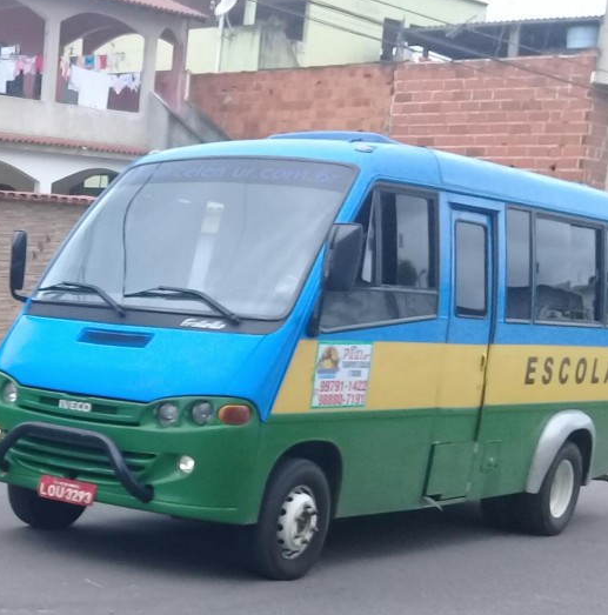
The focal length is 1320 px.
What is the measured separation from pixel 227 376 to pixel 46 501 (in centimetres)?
186

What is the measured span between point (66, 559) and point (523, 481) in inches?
141

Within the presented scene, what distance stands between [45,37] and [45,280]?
58.6ft

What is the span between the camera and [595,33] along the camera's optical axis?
28989 millimetres

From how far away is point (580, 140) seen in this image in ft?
61.8

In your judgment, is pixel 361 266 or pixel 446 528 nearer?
pixel 361 266

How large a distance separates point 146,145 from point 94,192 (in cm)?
151

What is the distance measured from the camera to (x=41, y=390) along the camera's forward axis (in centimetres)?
735

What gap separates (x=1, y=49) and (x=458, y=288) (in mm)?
18420

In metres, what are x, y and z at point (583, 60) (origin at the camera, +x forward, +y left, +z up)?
(19.09, -4.01, 3.54)

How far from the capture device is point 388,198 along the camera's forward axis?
312 inches

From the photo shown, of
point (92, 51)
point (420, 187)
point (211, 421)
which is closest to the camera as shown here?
point (211, 421)

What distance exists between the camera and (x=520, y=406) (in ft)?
30.6

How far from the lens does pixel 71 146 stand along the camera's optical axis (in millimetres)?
24290

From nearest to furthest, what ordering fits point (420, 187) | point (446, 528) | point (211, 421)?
1. point (211, 421)
2. point (420, 187)
3. point (446, 528)

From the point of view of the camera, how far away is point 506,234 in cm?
907

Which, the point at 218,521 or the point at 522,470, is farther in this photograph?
the point at 522,470

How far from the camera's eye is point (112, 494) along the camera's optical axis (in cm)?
708

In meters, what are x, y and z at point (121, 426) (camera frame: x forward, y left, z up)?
(7.05, 0.97, -0.63)

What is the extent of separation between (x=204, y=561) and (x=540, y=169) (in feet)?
41.8

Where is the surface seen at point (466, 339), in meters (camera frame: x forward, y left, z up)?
(8.60, -1.05, -0.21)

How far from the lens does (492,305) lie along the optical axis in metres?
8.87

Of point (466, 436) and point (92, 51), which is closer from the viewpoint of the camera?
point (466, 436)
